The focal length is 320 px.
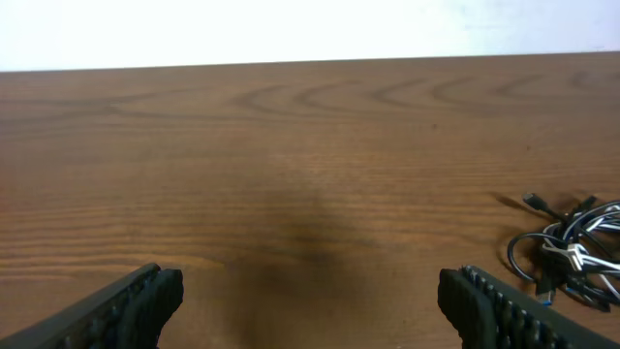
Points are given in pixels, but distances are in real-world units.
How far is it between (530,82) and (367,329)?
474mm

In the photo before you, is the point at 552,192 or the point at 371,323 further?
the point at 552,192

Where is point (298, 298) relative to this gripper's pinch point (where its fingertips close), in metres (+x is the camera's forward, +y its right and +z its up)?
(0.186, -0.011, -0.077)

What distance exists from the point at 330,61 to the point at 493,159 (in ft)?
0.963

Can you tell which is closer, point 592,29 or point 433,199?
point 433,199

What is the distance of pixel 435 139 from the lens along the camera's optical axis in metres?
0.414

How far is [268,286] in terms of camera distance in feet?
0.944

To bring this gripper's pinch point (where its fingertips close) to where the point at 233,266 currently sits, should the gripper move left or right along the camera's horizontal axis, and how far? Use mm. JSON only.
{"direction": "left", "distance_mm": 74}

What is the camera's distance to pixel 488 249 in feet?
1.031

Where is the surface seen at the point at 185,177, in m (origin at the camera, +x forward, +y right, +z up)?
(0.367, -0.148, -0.004)

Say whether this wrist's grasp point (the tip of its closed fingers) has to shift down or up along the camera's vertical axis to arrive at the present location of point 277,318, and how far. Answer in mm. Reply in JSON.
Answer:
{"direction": "down", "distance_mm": 90}

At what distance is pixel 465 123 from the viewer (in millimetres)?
435

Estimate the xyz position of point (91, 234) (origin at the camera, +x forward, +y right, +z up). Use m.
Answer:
(0.318, -0.225, -0.061)

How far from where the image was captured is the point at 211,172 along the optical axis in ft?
1.223

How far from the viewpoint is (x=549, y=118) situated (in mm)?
445

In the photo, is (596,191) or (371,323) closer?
(371,323)

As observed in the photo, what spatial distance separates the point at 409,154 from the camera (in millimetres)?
395

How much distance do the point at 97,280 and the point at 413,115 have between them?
41.6 cm

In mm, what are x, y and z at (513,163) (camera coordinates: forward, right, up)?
(389, 251, 14)

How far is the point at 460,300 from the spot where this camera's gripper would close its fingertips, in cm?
4.7

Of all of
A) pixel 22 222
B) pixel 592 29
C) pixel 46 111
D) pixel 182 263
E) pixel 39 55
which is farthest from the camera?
pixel 592 29

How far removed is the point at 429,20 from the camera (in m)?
0.496

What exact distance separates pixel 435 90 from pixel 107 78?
1.678 feet

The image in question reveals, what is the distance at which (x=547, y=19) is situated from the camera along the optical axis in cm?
51.3

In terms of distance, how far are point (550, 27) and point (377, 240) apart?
50.3 centimetres

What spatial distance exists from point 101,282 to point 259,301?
0.148 metres

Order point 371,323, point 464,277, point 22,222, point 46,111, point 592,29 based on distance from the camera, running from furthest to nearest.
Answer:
point 592,29, point 46,111, point 22,222, point 371,323, point 464,277
